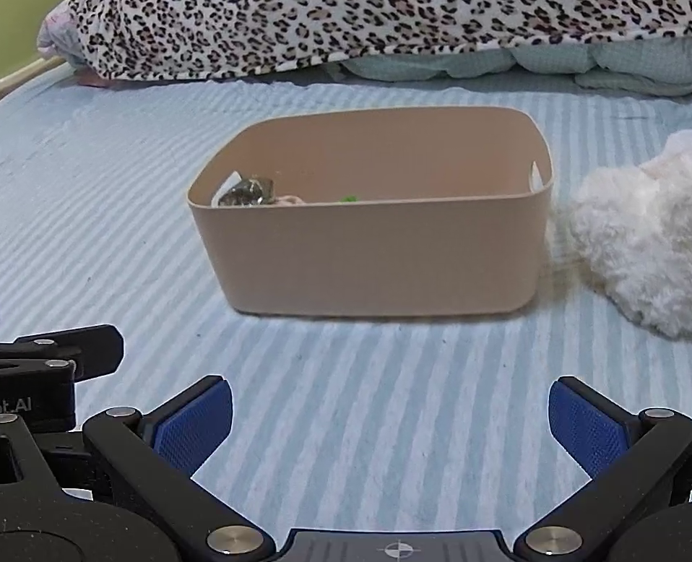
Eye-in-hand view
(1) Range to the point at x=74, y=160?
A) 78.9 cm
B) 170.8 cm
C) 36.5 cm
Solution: A)
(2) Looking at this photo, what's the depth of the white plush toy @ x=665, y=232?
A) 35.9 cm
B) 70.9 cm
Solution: A)
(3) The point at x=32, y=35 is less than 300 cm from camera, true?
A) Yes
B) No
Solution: A)
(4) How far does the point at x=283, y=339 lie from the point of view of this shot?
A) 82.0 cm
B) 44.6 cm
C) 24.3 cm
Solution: B)
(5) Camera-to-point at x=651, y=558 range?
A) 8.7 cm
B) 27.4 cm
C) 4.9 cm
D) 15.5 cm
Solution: C)
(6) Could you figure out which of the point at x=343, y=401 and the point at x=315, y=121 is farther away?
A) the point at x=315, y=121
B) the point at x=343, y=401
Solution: A)
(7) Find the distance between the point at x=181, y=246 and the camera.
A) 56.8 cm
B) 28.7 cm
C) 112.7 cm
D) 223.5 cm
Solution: A)
